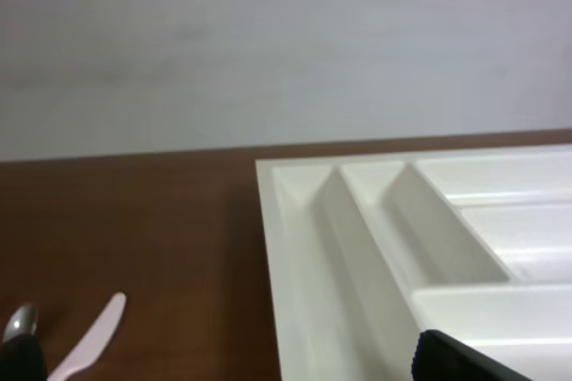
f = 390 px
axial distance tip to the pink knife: 15 cm
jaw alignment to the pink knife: left: 11 cm and down: 16 cm
